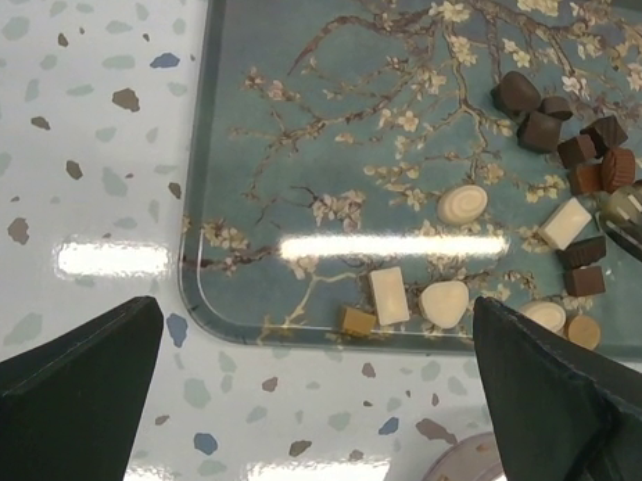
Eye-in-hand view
Point column 182, row 158 or point column 623, row 453, which one's closer?
=> point column 623, row 453
Camera-to-tray at column 308, row 130 range? Measure in cm.
=> about 38.0 centimeters
Depth of point column 104, row 132 from the viewer? Measure in cm.
=> about 36.2 centimeters
